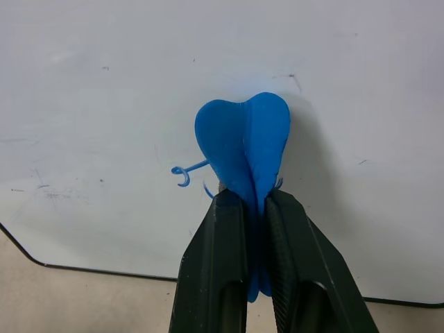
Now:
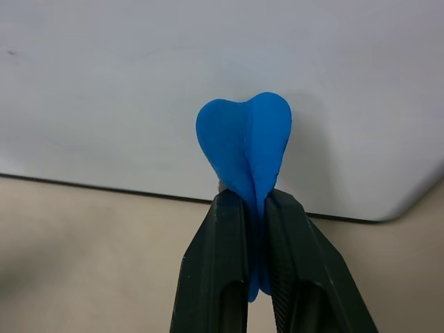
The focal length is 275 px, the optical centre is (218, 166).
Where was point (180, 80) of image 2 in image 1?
hidden
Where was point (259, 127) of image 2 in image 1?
moved
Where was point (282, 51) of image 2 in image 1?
[336, 172]
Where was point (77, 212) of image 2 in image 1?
[151, 301]
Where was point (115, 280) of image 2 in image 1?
out of view
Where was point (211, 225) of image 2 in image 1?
on the gripper
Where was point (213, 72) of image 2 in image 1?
hidden
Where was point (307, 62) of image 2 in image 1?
[361, 179]
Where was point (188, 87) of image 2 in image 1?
hidden
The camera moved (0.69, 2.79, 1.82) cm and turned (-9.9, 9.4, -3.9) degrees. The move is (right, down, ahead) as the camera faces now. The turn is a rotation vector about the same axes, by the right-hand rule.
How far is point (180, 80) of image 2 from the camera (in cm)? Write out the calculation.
In image 1: hidden, so can't triangulate
Depth ≈ 11.5 cm
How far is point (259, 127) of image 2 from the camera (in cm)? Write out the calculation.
In image 1: it moved, so can't triangulate
Depth ≈ 9.5 cm
